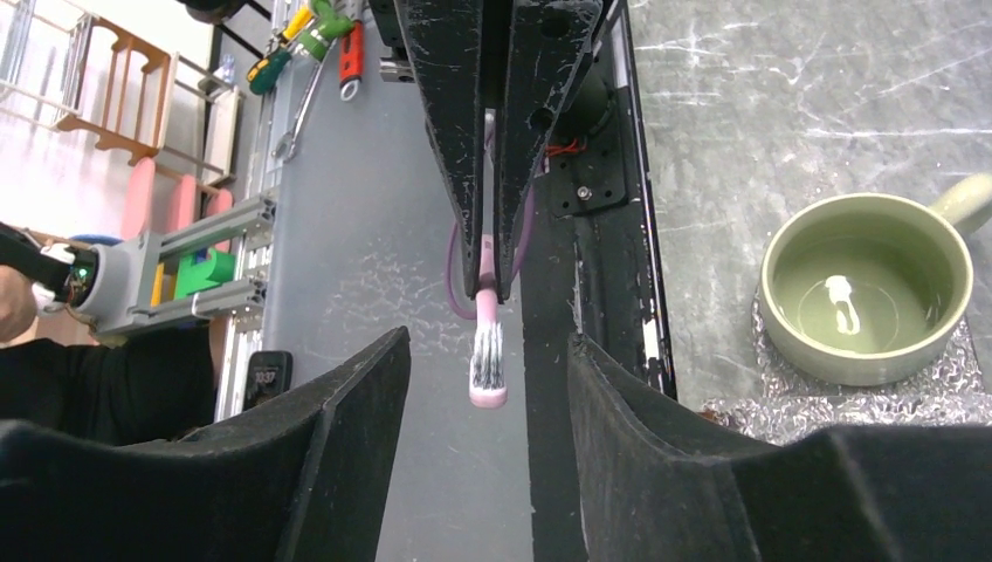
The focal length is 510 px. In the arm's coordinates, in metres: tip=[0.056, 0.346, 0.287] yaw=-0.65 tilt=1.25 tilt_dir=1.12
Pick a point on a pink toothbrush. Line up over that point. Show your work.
Pink toothbrush: pixel (487, 385)
Spot straight below the gripper: (691, 407)
Gap right in the image ~ 0.010 m (as if seen from straight overhead; perspective puts the point's pixel left of the landing spot)
Gap up in the image ~ -0.015 m (as if seen from straight overhead; perspective puts the point's pixel above the landing spot)
Image right, in the arm's axes = (cos(yaw), sin(yaw)) = (cos(-0.65), sin(-0.65)) = (0.796, -0.605)
Image up, in the arm's axes = (-sin(yaw), cos(yaw)) = (0.605, 0.796)
Move = gap right * image right + gap up * image up = 0.010 * (0.796, -0.605) + (-0.015) * (0.605, 0.796) = (-0.001, -0.018) m
Target = tip + move = (0.056, 0.346) + (-0.001, -0.018) = (0.055, 0.328) m
Distance to move = sqrt((-0.001)**2 + (-0.018)**2) = 0.018 m
Lined up to begin with (within 0.02 m)? 0.018 < 0.02, so yes
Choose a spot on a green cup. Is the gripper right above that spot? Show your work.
Green cup: pixel (866, 268)
Spot straight below the gripper: (691, 407)
Gap right in the image ~ 0.123 m
Gap up in the image ~ 0.082 m
Image right, in the arm's axes = (cos(yaw), sin(yaw)) = (cos(-0.65), sin(-0.65)) = (0.796, -0.605)
Image up, in the arm's axes = (-sin(yaw), cos(yaw)) = (0.605, 0.796)
Move = gap right * image right + gap up * image up = 0.123 * (0.796, -0.605) + 0.082 * (0.605, 0.796) = (0.148, -0.009) m
Target = tip + move = (0.056, 0.346) + (0.148, -0.009) = (0.204, 0.337) m
Distance to move = sqrt(0.148**2 + (-0.009)**2) = 0.148 m
Lined up (within 0.02 m)? 0.148 >= 0.02, so no
